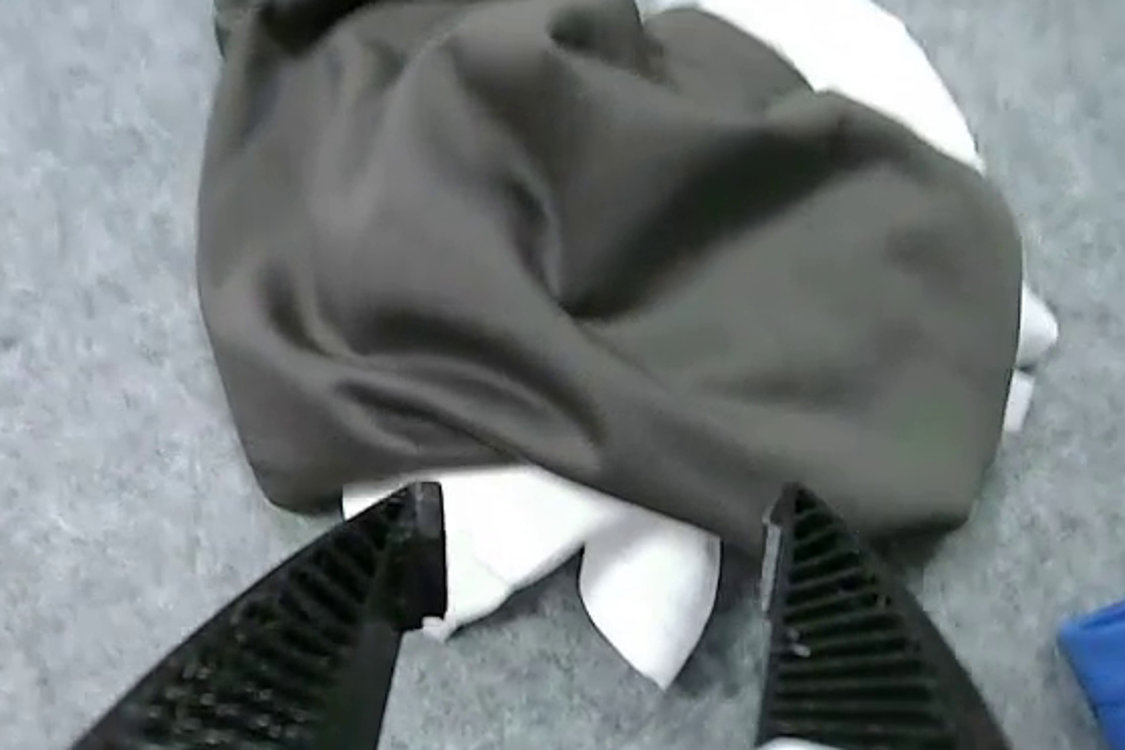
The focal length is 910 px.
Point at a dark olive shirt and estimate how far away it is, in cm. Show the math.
Position in the image: (565, 271)
Edges: (198, 202), (1021, 274)
Size in the image = √((1021 − 198)² + (274 − 202)²) = 826 px
Actual size ≈ 23.8 cm
Distance from the camera = focal length × actual size ÷ size in the image = 910 × 23.8 ÷ 826 = 26.2 cm
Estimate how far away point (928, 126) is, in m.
0.267
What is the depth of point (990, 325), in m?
0.238
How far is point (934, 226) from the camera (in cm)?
24.1
